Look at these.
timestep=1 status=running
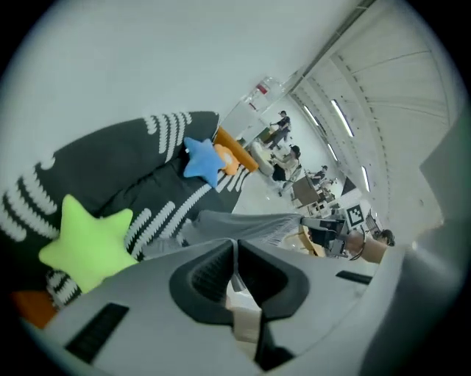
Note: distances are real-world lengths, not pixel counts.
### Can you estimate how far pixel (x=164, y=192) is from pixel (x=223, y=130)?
34.9 inches

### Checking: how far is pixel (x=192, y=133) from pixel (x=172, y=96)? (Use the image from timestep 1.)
12.4 inches

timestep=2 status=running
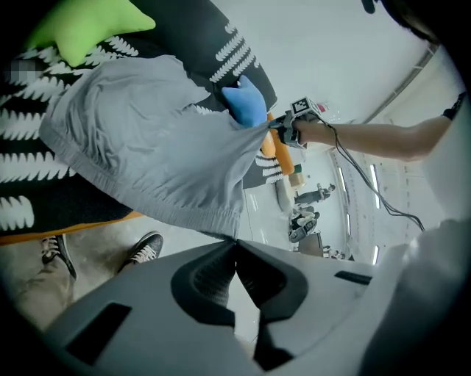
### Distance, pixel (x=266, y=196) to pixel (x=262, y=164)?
48.4 inches

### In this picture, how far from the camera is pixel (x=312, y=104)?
10.3 inches

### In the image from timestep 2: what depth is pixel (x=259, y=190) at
65.1 inches

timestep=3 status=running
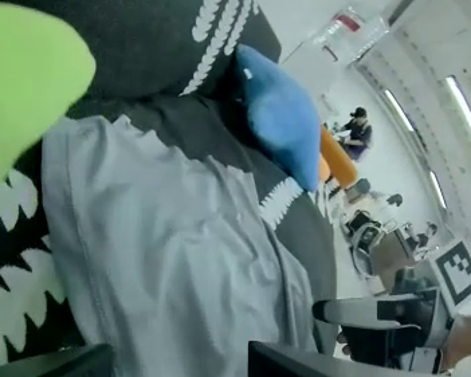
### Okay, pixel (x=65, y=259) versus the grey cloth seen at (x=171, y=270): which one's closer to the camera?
Pixel (x=65, y=259)

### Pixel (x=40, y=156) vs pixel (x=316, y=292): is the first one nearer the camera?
Yes

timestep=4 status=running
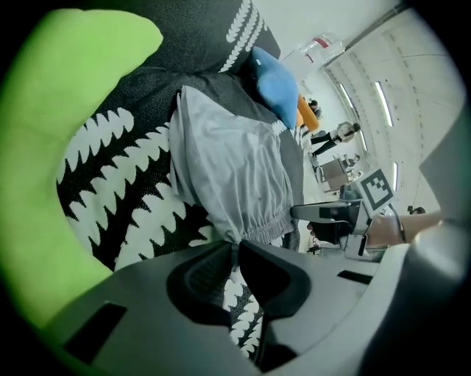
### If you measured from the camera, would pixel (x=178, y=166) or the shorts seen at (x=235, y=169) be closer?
Pixel (x=178, y=166)

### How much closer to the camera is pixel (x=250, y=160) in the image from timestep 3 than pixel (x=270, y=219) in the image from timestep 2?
53.0 inches

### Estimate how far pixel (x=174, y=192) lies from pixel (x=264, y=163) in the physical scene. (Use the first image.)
92.4 inches

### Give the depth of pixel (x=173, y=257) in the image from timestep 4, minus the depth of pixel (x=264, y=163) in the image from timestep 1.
-100.7 inches

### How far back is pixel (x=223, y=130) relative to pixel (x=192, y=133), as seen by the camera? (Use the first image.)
16.0 inches

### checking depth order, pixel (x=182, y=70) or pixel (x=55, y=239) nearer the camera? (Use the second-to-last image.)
Pixel (x=55, y=239)

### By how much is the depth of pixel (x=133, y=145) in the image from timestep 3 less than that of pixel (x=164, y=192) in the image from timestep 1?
13.9 inches

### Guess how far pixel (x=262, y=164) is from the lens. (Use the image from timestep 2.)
27.9 inches

